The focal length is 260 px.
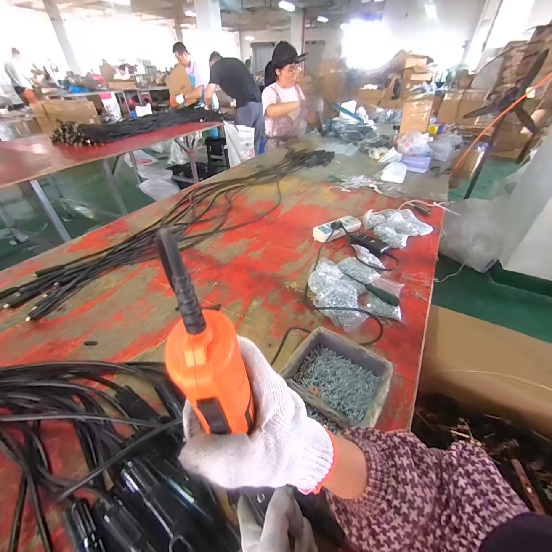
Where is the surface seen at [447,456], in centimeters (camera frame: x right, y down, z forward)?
(18.0, 19.0, 27.1)

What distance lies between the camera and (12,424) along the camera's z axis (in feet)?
1.54

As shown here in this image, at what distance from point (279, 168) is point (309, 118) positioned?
0.87 m

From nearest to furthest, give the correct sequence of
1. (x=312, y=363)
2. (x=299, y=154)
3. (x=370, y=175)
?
1. (x=312, y=363)
2. (x=370, y=175)
3. (x=299, y=154)

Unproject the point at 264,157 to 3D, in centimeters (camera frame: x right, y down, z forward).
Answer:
(-7.9, -84.3, 183.4)

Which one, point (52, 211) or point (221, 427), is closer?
point (221, 427)

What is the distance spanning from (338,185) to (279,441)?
1.39m

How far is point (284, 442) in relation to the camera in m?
0.19

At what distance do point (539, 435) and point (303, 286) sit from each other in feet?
2.25

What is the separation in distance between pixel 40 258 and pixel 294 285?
88.2 cm

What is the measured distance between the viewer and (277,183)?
1.44 m

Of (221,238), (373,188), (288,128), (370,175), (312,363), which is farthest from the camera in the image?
(288,128)

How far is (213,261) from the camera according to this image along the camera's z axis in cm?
88.0

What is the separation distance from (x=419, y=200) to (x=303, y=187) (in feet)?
1.92

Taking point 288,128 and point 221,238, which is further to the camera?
point 288,128

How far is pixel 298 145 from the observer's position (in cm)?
227.2

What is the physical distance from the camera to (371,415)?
0.44 meters

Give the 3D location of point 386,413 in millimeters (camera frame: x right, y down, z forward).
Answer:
(212, 264, 493)

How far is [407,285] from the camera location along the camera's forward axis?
0.78 m

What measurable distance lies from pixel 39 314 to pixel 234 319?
529mm

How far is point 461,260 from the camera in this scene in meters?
2.07

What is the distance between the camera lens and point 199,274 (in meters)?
0.81

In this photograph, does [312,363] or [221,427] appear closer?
[221,427]
